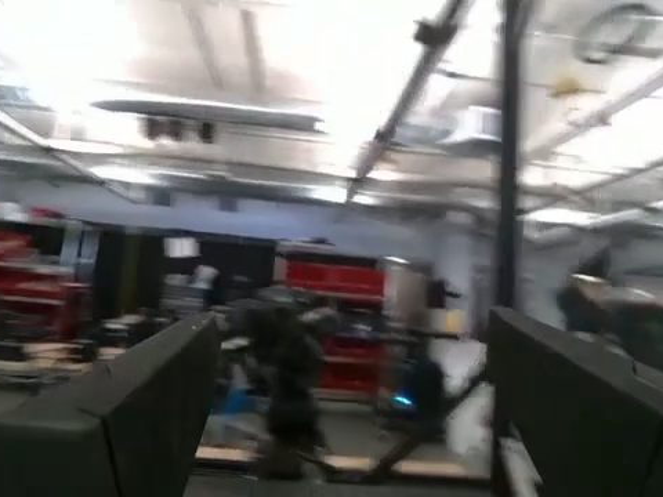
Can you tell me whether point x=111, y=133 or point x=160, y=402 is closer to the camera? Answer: point x=160, y=402
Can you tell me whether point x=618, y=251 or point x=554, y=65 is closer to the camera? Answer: point x=554, y=65
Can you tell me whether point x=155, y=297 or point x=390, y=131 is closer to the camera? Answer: point x=390, y=131
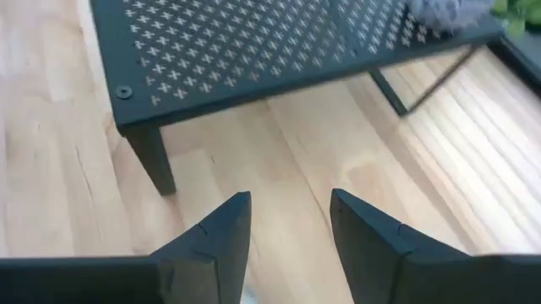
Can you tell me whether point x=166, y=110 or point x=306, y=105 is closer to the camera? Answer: point x=166, y=110
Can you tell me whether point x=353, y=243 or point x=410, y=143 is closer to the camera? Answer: point x=353, y=243
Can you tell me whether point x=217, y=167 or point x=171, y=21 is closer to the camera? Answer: point x=171, y=21
